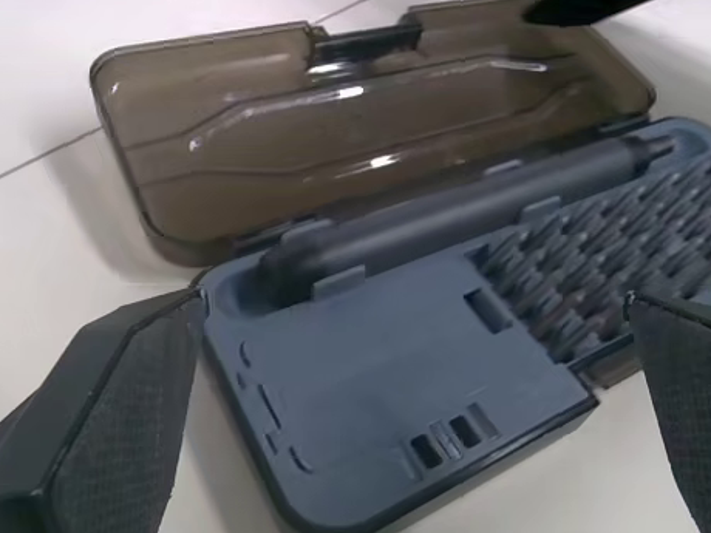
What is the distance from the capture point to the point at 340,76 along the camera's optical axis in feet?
0.76

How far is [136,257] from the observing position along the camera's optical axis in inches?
7.24

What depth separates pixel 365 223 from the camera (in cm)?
17.3

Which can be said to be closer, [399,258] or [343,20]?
[399,258]

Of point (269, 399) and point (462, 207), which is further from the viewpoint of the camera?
point (462, 207)

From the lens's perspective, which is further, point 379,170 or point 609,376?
point 379,170

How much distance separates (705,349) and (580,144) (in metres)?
0.15

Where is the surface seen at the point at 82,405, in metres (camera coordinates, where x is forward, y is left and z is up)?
(0.064, 0.029, -0.015)

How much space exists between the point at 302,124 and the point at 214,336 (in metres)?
0.09

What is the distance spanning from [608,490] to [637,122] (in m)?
0.15

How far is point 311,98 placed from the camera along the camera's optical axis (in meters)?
0.22

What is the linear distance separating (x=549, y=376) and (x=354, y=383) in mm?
50

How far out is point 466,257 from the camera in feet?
0.59

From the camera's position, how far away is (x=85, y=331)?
77mm

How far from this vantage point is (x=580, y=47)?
26.5 centimetres

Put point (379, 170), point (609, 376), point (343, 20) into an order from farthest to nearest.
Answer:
point (343, 20) > point (379, 170) > point (609, 376)

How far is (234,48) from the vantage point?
220 millimetres

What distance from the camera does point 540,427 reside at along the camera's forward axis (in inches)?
5.76

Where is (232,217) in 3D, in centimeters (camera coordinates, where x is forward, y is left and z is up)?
(18.9, 3.8, 1.5)

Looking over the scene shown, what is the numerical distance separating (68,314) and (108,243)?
28mm

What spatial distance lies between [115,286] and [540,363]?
0.394 ft

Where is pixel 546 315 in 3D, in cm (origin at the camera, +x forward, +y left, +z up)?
(16.6, -5.2, -1.4)

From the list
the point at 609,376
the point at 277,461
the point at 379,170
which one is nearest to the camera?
the point at 277,461
